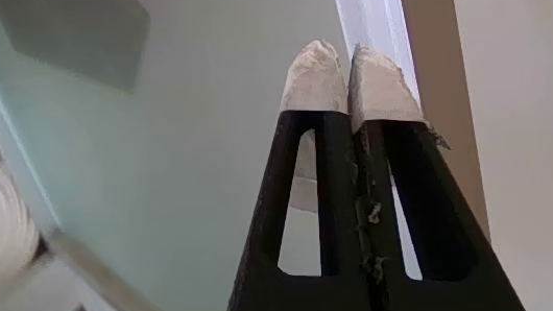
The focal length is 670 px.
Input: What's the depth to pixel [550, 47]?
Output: 45.0 cm
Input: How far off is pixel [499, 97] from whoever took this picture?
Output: 49.7 cm
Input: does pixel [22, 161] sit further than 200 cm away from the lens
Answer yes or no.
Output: No
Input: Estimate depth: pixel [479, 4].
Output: 46.5 cm
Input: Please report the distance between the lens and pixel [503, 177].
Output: 53.1 cm
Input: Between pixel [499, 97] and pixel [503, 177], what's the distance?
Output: 7.0 cm
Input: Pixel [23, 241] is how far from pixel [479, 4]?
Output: 53.3 cm
